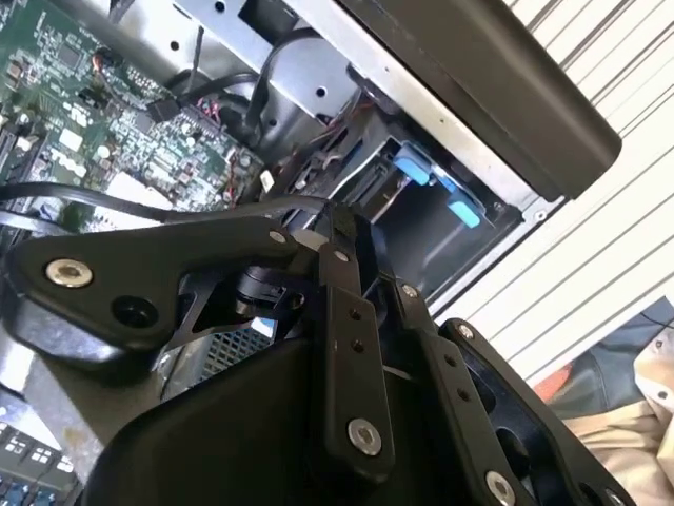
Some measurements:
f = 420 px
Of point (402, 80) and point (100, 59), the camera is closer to point (402, 80).
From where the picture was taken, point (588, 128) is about 0.161 m away.
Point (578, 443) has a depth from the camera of 0.091 m.
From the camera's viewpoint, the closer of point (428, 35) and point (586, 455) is point (586, 455).
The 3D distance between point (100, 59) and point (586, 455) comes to 0.317 m.
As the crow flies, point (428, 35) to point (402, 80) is 0.016 m.
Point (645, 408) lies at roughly 0.667 m from the camera.
